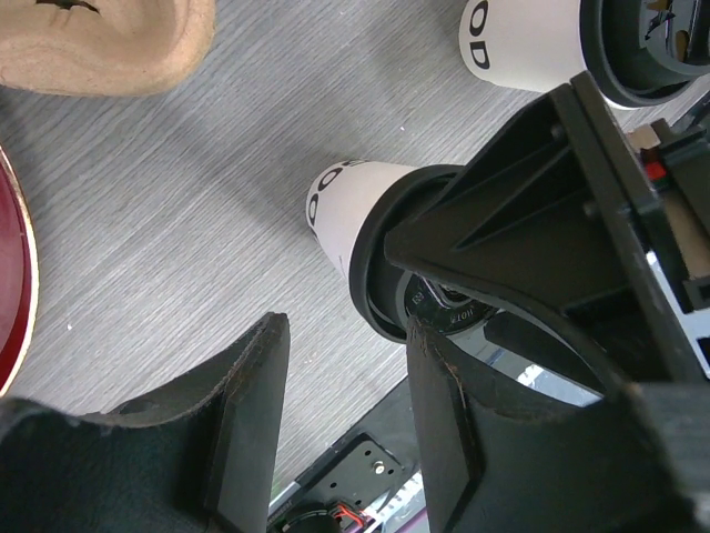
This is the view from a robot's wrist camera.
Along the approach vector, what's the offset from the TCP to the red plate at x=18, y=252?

Measured along the approach axis, the fingertips are short of the red plate by 6.7 cm.

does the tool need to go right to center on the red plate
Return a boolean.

false

